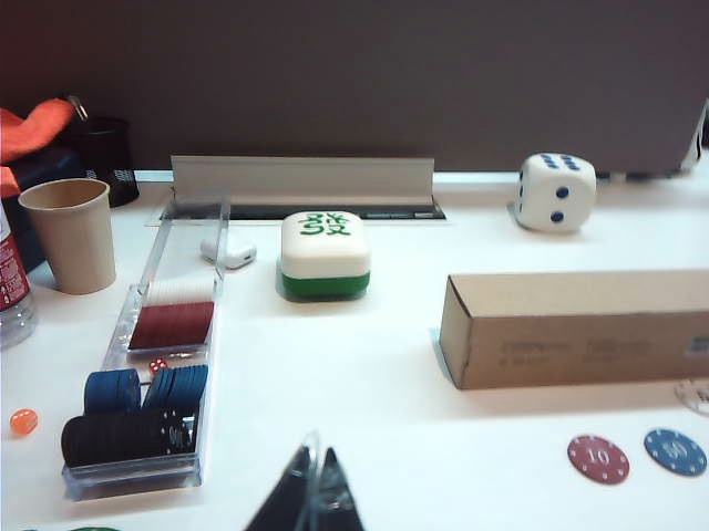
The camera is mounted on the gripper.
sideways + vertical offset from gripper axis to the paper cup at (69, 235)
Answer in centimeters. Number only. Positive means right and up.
(-25.5, -11.3)
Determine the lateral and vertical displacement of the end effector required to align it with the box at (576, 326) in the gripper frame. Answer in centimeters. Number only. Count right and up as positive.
(16.5, -14.2)
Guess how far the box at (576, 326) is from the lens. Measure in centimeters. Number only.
37.6
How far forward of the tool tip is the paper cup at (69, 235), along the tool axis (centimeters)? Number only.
33.9
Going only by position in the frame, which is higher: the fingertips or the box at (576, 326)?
the box at (576, 326)
